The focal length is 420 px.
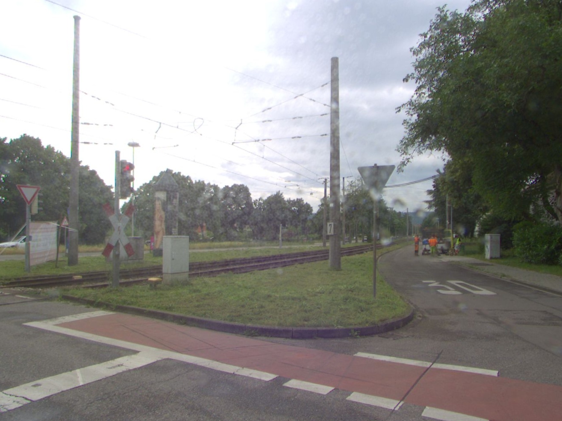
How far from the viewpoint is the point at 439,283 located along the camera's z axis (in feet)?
48.6

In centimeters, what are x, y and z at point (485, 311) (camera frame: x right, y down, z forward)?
(449, 214, 930)

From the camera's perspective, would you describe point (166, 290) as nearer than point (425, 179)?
Yes

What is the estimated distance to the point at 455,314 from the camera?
8.95 meters

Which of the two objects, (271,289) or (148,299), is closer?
(148,299)

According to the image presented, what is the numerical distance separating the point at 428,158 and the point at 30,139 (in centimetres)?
5020

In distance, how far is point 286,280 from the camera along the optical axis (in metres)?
12.7

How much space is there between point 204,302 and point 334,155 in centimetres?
1142

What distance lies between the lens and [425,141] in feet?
81.0

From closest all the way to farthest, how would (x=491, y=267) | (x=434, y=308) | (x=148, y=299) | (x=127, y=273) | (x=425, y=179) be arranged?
1. (x=148, y=299)
2. (x=434, y=308)
3. (x=127, y=273)
4. (x=491, y=267)
5. (x=425, y=179)

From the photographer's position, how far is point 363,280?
12.7 m

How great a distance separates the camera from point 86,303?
8.94 metres

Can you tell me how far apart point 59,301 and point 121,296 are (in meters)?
1.39

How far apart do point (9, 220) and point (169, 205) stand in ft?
123

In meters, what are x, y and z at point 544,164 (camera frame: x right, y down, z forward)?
(14.56, -2.43, 23.90)

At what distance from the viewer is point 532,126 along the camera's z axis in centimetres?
1978

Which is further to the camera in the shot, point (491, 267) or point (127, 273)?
point (491, 267)

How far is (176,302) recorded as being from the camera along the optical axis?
837cm

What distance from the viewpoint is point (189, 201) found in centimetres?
7442

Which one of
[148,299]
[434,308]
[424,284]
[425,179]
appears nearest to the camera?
[148,299]

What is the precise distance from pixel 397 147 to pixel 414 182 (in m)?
26.1

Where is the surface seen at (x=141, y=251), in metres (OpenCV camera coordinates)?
(-7.28, 2.05, 21.51)

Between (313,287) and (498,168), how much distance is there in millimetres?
18630
